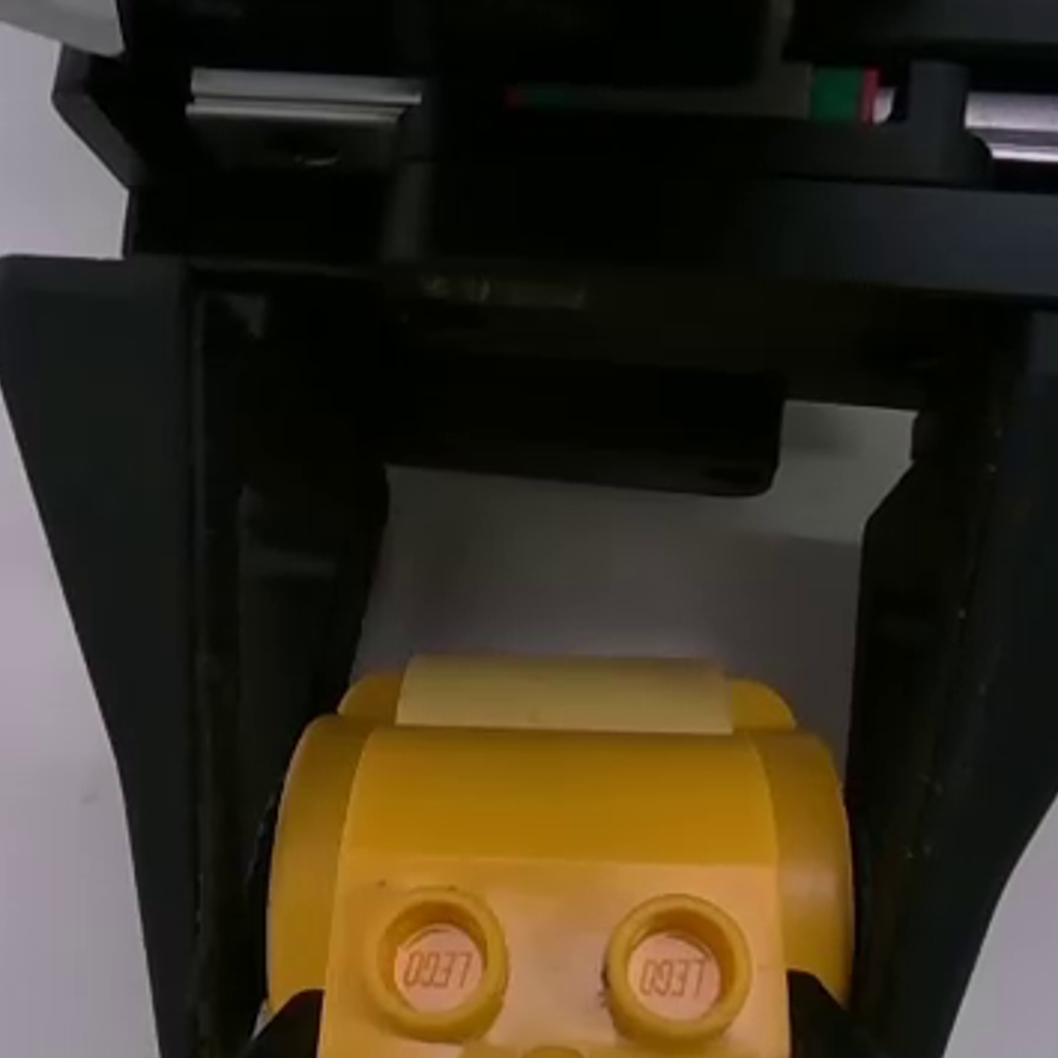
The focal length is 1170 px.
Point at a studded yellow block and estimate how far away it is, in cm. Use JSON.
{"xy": [554, 871], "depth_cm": 8.4}
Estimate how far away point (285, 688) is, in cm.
12.0
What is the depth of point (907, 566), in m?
0.123
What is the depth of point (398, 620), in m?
0.153
